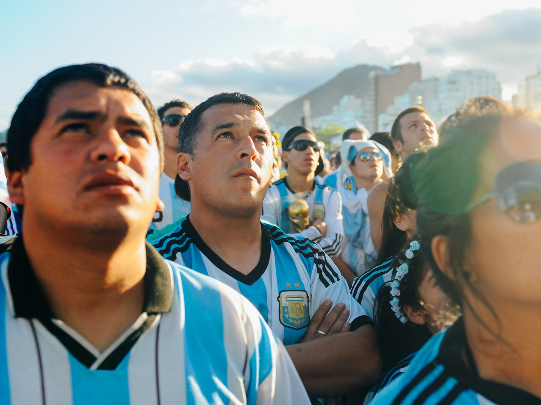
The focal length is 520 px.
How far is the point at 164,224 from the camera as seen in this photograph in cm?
611

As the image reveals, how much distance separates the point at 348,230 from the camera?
5.22 meters

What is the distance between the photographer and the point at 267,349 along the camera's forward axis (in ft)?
6.06

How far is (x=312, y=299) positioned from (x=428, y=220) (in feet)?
4.84

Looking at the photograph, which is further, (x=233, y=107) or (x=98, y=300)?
(x=233, y=107)

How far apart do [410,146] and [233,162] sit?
3.16m

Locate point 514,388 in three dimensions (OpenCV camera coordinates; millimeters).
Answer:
(654, 504, 1308)

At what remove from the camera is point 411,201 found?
2.22 metres

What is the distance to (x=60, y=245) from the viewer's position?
1701 millimetres

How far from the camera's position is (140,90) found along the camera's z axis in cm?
196

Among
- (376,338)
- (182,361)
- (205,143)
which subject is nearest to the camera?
(182,361)

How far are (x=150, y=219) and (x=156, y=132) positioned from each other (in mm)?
335

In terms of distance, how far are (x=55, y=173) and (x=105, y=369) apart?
1.95 feet

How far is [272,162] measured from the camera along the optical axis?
339 centimetres

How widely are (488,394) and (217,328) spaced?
0.90 metres

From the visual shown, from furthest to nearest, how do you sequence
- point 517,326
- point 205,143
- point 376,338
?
point 205,143 → point 376,338 → point 517,326

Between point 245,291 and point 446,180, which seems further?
point 245,291

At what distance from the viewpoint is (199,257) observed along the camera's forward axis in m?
3.08

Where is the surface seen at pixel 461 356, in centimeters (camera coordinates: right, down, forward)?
(55, 44, 142)

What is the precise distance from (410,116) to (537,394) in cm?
484

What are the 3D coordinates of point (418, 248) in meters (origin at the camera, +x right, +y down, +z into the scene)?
(0.75, 0.23, 2.55)

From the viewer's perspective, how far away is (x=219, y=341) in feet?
5.82

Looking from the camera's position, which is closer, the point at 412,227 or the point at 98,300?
the point at 98,300
